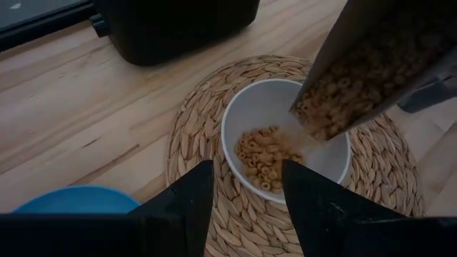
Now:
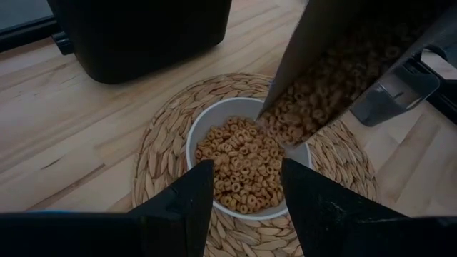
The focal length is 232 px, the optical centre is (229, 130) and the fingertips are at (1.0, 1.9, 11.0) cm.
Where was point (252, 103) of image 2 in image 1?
[287, 84]
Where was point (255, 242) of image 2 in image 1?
[286, 226]
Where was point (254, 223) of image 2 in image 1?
[284, 208]
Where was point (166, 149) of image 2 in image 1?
[198, 131]
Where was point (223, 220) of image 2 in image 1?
[254, 203]
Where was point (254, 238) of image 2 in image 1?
[285, 223]
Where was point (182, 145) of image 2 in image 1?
[213, 127]
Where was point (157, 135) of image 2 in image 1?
[189, 118]
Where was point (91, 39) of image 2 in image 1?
[127, 20]
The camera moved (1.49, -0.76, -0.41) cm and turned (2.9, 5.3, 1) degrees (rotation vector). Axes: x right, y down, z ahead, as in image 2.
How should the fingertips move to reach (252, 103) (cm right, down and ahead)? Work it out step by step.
Match in image 1: (287, 84)
Lens distortion: small
Without the rotation = (287, 84) rotated by (-2.9, -5.3, -1) degrees = (264, 96)
Shift in x = 264 − 252 = 12 px
Pixels from centre = 264 − 229 = 35 px
Depth = (focal length × move right − pixels from centre × move ahead) ÷ shift = (232 × 1.49 − 35 × (-0.41)) ÷ 12 = (345.68 − (-14.35)) ÷ 12 = 360.03 ÷ 12 = 30.0 cm
Right of the camera = (x − centre x) × depth ÷ focal length = (252 − 229) × 30.0 ÷ 232 = 3.0 cm
Down from the camera = (y − centre y) × depth ÷ focal length = (103 − 130) × 30.0 ÷ 232 = -3.5 cm
From the fingertips = (right, down, depth) − fingertips = (3.0, -3.5, 30.0) − (1.0, 1.9, 11.0) = (2.0, -5.4, 19.0) cm
Would the fingertips close on that exact spot? no
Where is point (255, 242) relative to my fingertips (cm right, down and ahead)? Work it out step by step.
Match in image 1: (286, 226)
Lens distortion: small, but the parallax is too slight for a reliable depth
Depth ≈ 29.6 cm
Right of the camera = (x − centre x) × depth ÷ focal length = (255 − 229) × 29.6 ÷ 232 = 3.3 cm
Down from the camera = (y − centre y) × depth ÷ focal length = (242 − 130) × 29.6 ÷ 232 = 14.3 cm
From the fingertips = (right, down, depth) − fingertips = (3.3, 14.3, 29.6) − (1.0, 1.9, 11.0) = (2.3, 12.4, 18.6) cm
Would the fingertips close on that exact spot? no
